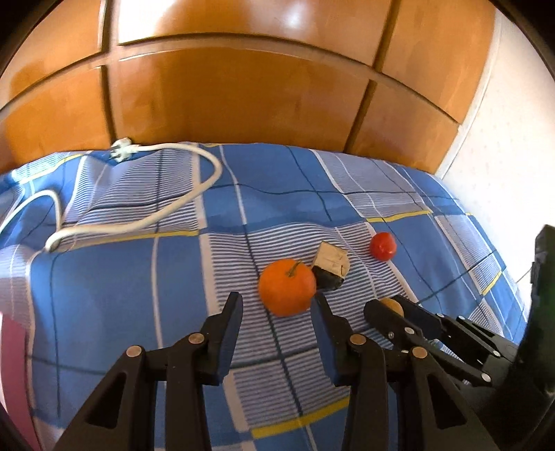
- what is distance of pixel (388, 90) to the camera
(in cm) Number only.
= 26
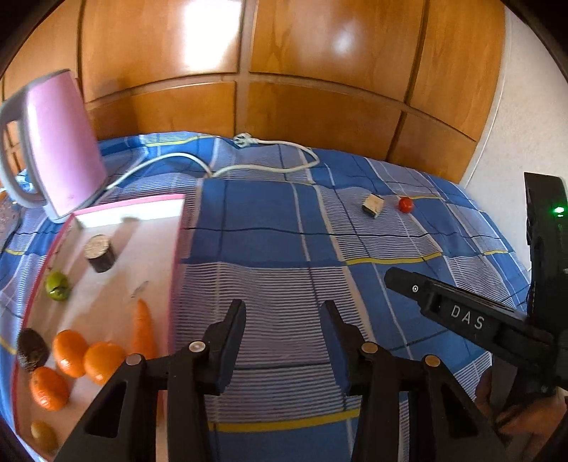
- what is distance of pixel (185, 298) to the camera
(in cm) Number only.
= 18
